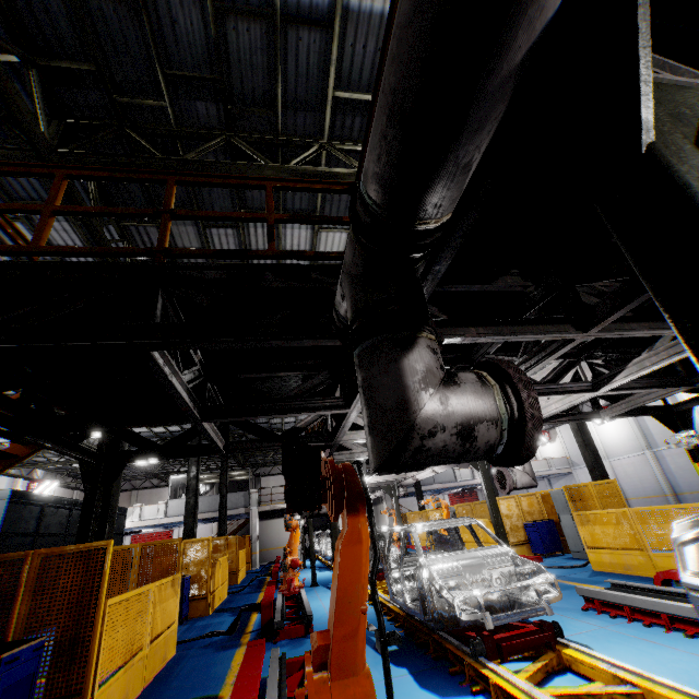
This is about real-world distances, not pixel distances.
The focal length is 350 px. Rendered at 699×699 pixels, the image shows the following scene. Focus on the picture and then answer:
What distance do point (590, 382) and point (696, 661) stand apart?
3.57 m

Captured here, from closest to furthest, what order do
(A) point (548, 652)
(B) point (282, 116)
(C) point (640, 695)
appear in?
(C) point (640, 695) < (A) point (548, 652) < (B) point (282, 116)

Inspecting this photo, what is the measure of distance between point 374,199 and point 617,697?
5.33 metres

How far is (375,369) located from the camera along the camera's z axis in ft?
5.93

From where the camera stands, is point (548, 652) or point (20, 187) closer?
point (548, 652)

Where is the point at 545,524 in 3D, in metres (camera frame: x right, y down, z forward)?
(7.51, 6.71, 13.38)

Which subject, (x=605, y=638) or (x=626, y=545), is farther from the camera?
(x=626, y=545)

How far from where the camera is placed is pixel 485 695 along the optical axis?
4180mm

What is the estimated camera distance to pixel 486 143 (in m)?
1.39

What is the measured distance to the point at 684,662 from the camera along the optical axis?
14.1ft

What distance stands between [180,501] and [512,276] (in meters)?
29.8

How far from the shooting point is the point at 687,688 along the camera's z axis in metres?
3.26

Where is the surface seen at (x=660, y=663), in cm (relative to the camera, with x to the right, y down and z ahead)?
(386, 390, 434)

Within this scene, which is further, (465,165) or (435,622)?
(435,622)

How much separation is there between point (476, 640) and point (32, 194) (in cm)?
1156

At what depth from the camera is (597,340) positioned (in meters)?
5.59

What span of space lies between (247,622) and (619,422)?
101 ft

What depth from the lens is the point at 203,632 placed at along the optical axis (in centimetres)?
905

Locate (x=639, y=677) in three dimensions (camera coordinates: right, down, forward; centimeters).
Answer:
(302, 342, 364)

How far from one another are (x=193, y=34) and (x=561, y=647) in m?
10.4

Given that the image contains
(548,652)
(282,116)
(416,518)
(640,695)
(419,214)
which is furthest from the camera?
(416,518)

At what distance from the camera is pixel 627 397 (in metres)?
7.26

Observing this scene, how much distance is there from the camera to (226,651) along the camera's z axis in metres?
7.25
